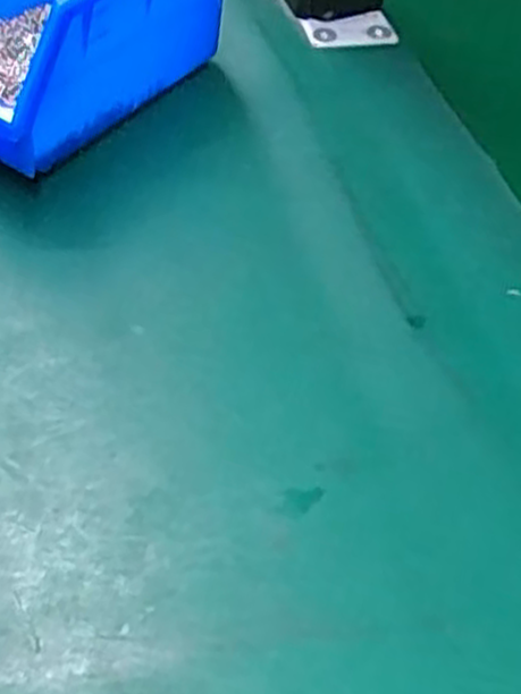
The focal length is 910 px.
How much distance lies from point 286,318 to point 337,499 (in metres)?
0.070

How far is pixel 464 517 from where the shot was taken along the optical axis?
0.837ft

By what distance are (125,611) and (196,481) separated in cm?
4.2

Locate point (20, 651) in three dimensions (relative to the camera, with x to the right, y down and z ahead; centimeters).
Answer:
(-5.7, 7.2, 21.6)

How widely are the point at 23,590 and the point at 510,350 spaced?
0.164 meters

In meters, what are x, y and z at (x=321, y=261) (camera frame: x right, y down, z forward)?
(0.020, -0.030, 0.319)

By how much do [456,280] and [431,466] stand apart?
0.079 meters

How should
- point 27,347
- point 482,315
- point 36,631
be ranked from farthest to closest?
point 482,315
point 27,347
point 36,631

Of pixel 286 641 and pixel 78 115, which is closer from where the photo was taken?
pixel 286 641

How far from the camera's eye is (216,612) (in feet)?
0.754

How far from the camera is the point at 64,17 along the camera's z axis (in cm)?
29.1

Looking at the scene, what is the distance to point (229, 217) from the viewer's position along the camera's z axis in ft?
1.095

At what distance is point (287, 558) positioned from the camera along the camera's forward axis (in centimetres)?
24.2

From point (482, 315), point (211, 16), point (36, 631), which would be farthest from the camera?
point (211, 16)

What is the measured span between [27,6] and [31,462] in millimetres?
236

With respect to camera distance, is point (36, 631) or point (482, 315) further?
point (482, 315)

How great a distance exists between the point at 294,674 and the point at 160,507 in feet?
0.175

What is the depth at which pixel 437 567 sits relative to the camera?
0.245 m

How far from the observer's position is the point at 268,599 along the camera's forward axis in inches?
9.21

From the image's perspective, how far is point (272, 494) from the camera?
254 mm

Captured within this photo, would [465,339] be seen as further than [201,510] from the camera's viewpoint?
Yes

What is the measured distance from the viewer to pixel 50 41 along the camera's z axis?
292mm

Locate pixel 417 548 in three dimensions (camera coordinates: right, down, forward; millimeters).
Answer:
(39, 51, 247)
